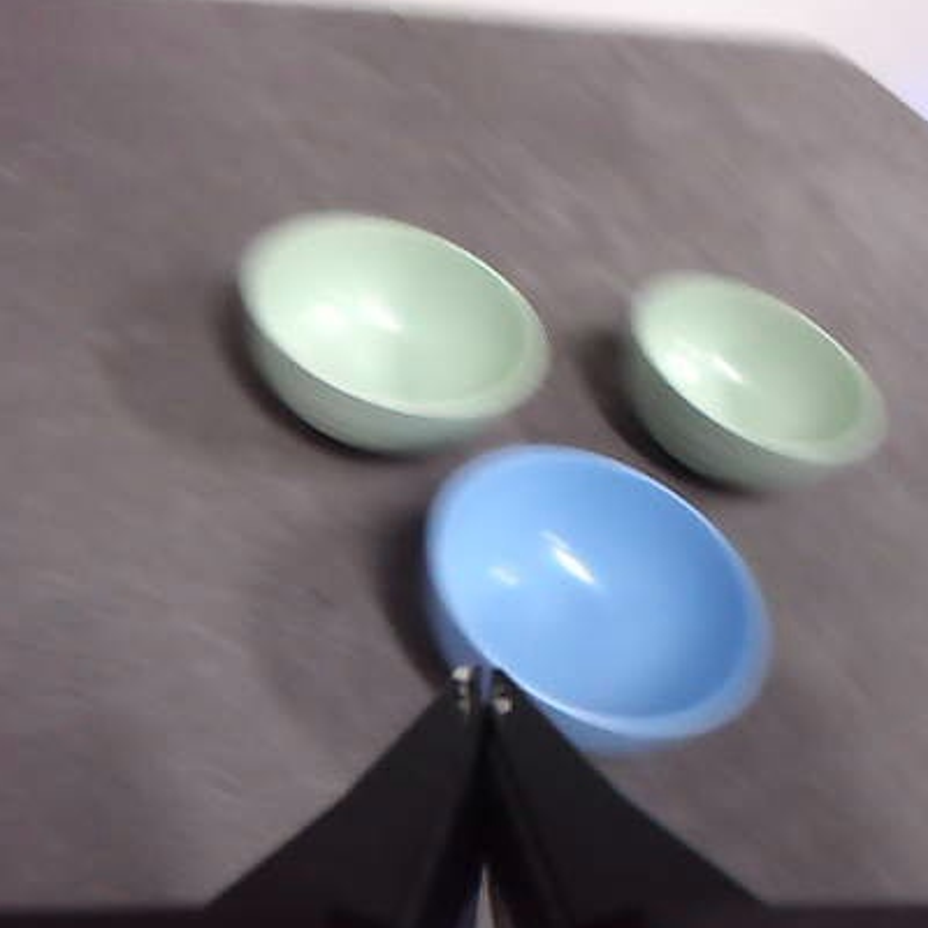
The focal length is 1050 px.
Is the gap between the fingertips and the blue bowl @ (597, 590) smaller than 20 cm? Answer yes or no.
Answer:
no
